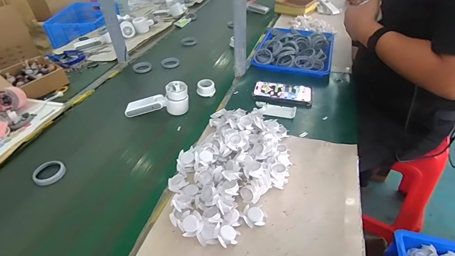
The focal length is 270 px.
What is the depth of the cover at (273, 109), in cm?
70.3
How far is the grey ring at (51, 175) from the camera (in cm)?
57.7
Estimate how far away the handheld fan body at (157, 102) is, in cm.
71.7
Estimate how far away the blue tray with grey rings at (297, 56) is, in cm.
92.8
